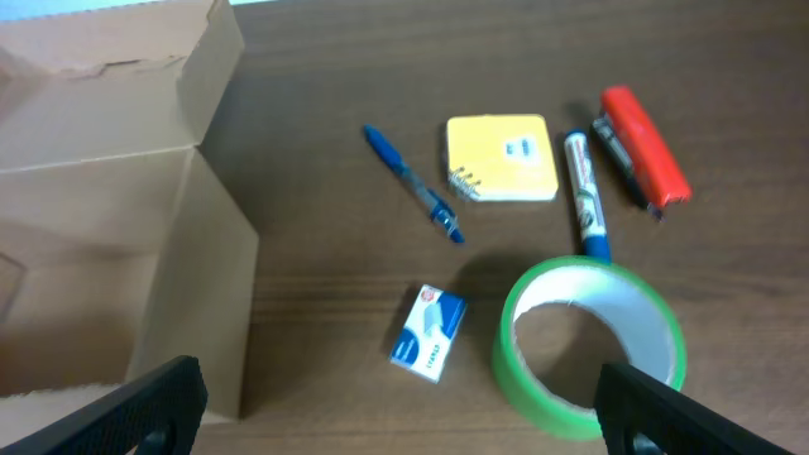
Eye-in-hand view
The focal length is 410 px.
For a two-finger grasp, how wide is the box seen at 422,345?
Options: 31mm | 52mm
31mm
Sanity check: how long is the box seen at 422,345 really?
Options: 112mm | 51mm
51mm
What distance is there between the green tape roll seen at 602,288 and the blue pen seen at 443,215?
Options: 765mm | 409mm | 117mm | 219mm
117mm
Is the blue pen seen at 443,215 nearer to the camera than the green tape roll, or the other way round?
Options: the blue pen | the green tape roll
the green tape roll
